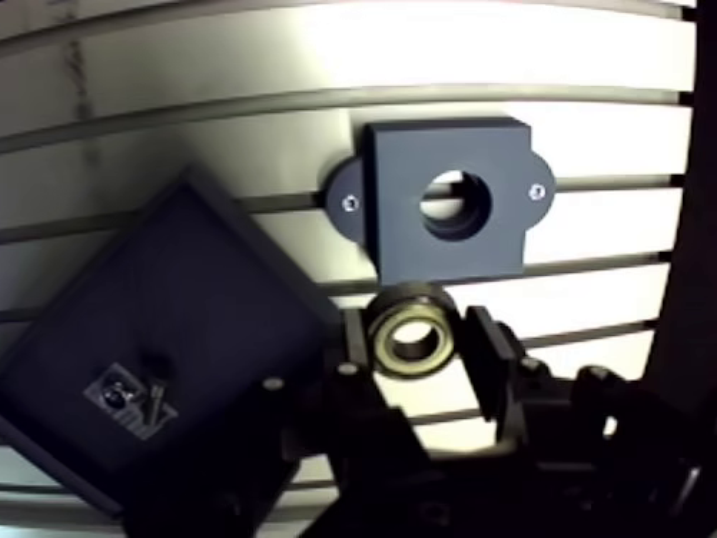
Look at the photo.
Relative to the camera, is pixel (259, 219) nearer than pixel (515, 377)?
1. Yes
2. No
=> 2
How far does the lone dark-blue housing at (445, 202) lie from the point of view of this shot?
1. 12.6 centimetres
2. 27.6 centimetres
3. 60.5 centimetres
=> 2
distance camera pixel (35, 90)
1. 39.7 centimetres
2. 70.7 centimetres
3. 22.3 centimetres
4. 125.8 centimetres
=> 3
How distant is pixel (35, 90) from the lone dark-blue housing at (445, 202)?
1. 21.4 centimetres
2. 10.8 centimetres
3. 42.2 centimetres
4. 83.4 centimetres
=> 1
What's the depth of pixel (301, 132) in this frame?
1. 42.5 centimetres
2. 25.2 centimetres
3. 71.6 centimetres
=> 2
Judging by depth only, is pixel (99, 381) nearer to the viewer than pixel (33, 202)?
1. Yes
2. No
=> 2
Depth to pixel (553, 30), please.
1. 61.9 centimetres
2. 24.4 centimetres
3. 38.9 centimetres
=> 2
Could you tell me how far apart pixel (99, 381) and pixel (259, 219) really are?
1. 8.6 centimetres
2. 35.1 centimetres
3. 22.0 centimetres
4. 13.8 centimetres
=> 4
